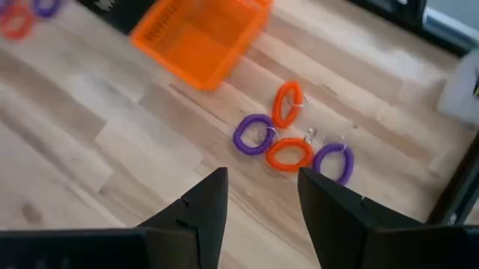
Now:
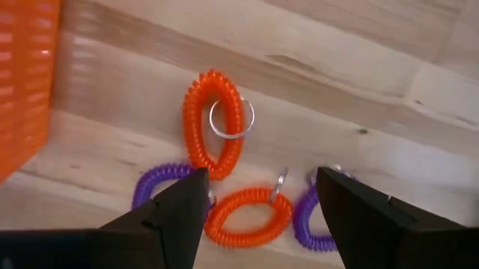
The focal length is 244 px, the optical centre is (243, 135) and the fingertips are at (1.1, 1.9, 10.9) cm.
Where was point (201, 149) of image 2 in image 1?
[279, 111]
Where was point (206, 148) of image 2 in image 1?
[280, 113]
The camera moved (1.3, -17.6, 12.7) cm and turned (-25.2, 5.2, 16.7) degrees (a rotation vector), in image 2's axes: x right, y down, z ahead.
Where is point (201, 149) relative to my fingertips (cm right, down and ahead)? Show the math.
Same point in image 1: (279, 111)
Lens distortion: small
Corrected for the turn = (279, 111) rotated by (25.2, -5.2, -16.7) degrees = (233, -16)
Disparity in y = -16 - 149 = -165 px
Pixels from centre = -16 - 135 = -151 px
Depth = (focal length * move down - pixels from centre * move ahead) / disparity = (244 * (-17.6) - (-151) * 12.7) / (-165) = (-4294.4 - (-1917.7)) / (-165) = -2376.7 / (-165) = 14.4 cm
Right of the camera = (x - centre x) * depth / focal length = (201 - 243) * 14.4 / 244 = -2.5 cm
Down from the camera = (y - centre y) * depth / focal length = (149 - 135) * 14.4 / 244 = 0.8 cm
Offset = (right, down, depth) - fingertips = (-2.5, 0.8, 14.4) - (1.1, 1.9, 10.9) = (-3.6, -1.1, 3.5) cm
Would the fingertips close on that exact spot? no
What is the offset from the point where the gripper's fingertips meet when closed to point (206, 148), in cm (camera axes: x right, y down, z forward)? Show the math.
Same point in image 1: (280, 113)
Lens distortion: small
Corrected for the turn = (280, 113) rotated by (25.2, -5.2, -16.7) degrees = (235, -14)
Disparity in y = -14 - 148 = -162 px
Pixels from centre = -14 - 135 = -149 px
Depth = (focal length * move down - pixels from centre * move ahead) / disparity = (244 * (-17.6) - (-149) * 12.7) / (-162) = (-4294.4 - (-1892.3)) / (-162) = -2402.1 / (-162) = 14.8 cm
Right of the camera = (x - centre x) * depth / focal length = (206 - 243) * 14.8 / 244 = -2.2 cm
Down from the camera = (y - centre y) * depth / focal length = (148 - 135) * 14.8 / 244 = 0.8 cm
Offset = (right, down, depth) - fingertips = (-2.2, 0.8, 14.8) - (1.1, 1.9, 10.9) = (-3.3, -1.1, 3.9) cm
Would the fingertips close on that exact spot? no
